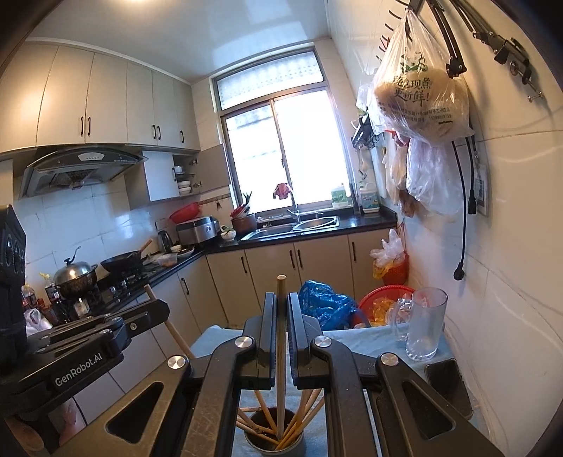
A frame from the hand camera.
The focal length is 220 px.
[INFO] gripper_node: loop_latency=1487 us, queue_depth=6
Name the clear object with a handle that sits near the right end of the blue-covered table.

It is a clear mug or pitcher.

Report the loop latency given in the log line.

The loop latency is 1487 us.

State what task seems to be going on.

Handling wooden sticks at a cup

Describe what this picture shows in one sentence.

A black two-fingered gripper is in a narrow kitchen with cream cabinets, a bright window, a sink and plastic bags hanging on the right wall, above a table with a dark cup of wooden sticks.

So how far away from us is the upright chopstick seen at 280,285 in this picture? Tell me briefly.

Close to 12cm.

